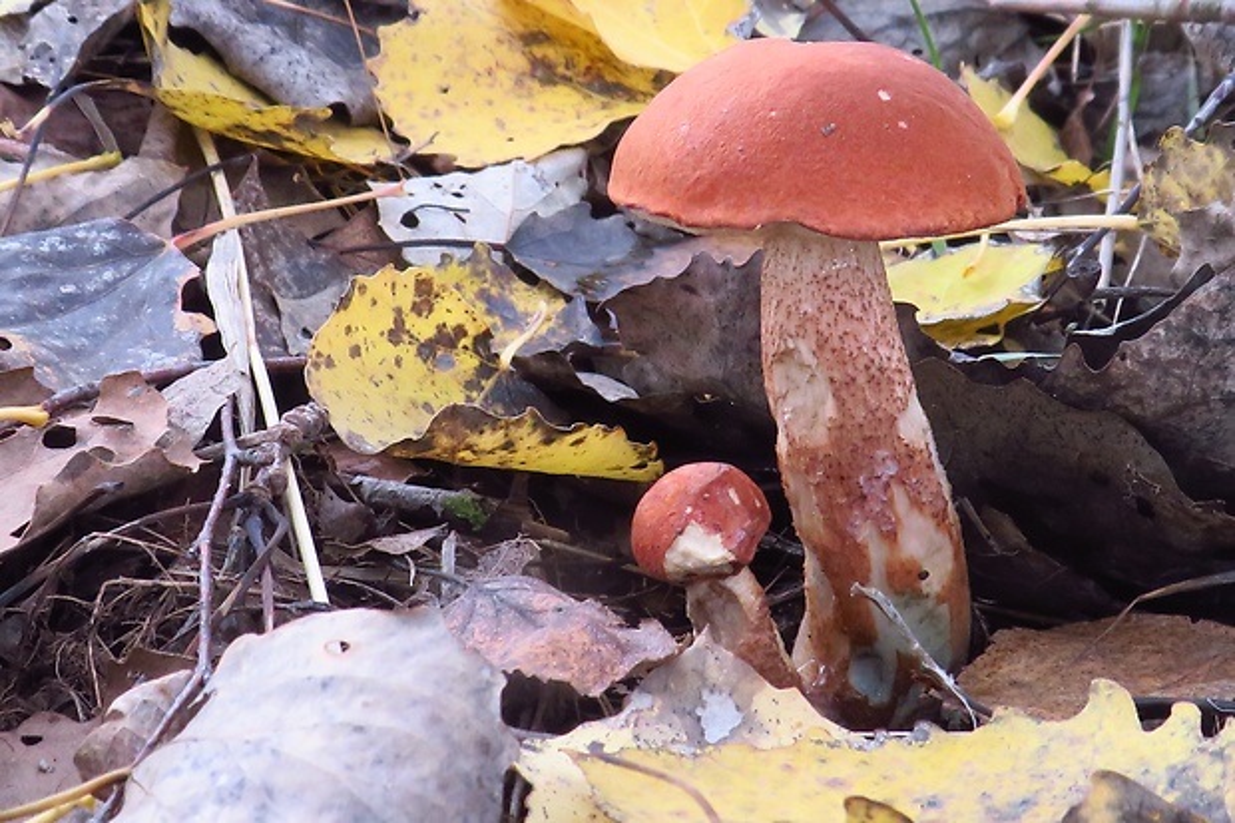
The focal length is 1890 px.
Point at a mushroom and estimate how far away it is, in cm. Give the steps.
Pixel: (837, 315)
Opposite edges: (795, 46), (897, 710)
Size in the image = √((897 - 795)² + (710 - 46)²) = 672 px
True size ≈ 13.1 cm
Distance from the camera = focal length · true size / size in the image = 1890 · 13.1 / 672 = 36.8 cm
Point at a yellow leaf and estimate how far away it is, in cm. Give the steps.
Pixel: (445, 383)
Opposite edges: (325, 323), (652, 479)
Size in the image = √((652 - 325)² + (479 - 323)²) = 362 px
True size ≈ 7.9 cm
Distance from the camera = focal length · true size / size in the image = 1890 · 7.9 / 362 = 41.2 cm
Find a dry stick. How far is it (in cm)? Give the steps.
Pixel: (265, 381)
Opposite edges: (206, 134), (317, 600)
Size in the image = √((317 - 206)² + (600 - 134)²) = 479 px
True size ≈ 9.9 cm
Distance from the camera = focal length · true size / size in the image = 1890 · 9.9 / 479 = 39.1 cm
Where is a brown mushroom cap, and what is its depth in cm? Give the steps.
Pixel: (817, 144)
Opposite edges: (622, 140), (1012, 160)
Size in the image = √((1012 - 622)² + (160 - 140)²) = 391 px
True size ≈ 7.0 cm
Distance from the camera = focal length · true size / size in the image = 1890 · 7.0 / 391 = 33.8 cm
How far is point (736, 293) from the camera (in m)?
0.42
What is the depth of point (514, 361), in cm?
44.0
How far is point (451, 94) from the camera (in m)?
0.52
